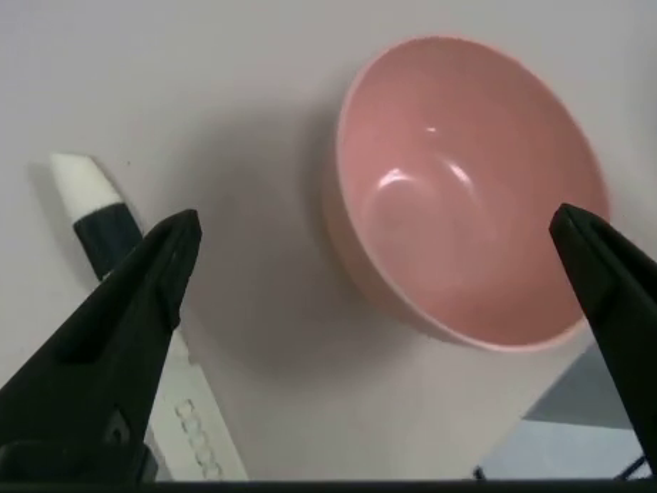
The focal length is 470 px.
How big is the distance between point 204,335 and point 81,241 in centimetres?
6.7

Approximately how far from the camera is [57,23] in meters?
0.239

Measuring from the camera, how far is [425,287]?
0.260m

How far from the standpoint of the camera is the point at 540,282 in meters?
0.232

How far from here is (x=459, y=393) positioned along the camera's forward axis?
0.841 feet

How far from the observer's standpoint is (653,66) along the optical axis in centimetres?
42.5

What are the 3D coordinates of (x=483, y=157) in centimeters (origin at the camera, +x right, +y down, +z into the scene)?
(9.1, -5.3, 27.0)

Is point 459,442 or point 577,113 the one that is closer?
point 459,442

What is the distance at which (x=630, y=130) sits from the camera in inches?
15.06

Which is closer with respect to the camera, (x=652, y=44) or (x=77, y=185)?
(x=77, y=185)

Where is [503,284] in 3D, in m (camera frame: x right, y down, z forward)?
(0.095, 0.020, 0.247)

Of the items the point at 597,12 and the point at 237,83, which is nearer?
the point at 237,83

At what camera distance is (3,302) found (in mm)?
196

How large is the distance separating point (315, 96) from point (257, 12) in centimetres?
6.3

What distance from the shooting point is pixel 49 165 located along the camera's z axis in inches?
8.56

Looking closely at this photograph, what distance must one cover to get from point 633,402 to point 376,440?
0.160 meters

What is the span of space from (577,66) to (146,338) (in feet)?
1.361

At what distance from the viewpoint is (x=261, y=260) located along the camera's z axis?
0.239 m

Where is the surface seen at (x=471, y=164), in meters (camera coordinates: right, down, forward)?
(0.085, -0.049, 0.276)

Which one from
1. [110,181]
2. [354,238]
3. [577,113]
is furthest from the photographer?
[577,113]

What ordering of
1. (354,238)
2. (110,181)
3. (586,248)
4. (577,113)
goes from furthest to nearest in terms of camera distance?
(577,113) > (110,181) > (354,238) > (586,248)

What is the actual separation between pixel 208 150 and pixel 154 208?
43mm

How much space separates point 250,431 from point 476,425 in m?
0.127
